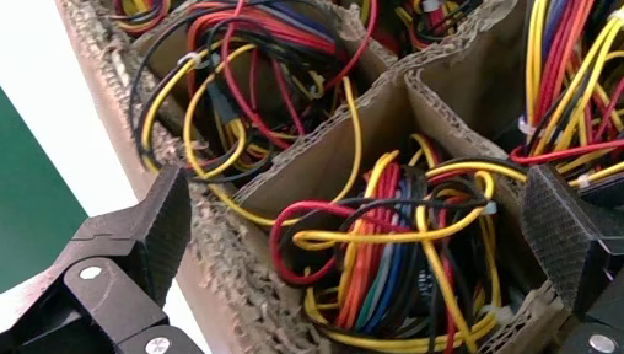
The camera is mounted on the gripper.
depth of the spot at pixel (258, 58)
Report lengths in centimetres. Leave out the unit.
21.2
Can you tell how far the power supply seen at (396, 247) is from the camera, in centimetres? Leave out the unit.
15.3
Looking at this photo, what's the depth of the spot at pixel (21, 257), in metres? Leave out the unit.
1.385
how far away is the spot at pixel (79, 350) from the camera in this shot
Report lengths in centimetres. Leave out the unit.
10.1
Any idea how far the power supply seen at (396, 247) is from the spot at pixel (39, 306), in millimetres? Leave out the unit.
91
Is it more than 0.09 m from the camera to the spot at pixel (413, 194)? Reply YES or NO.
YES
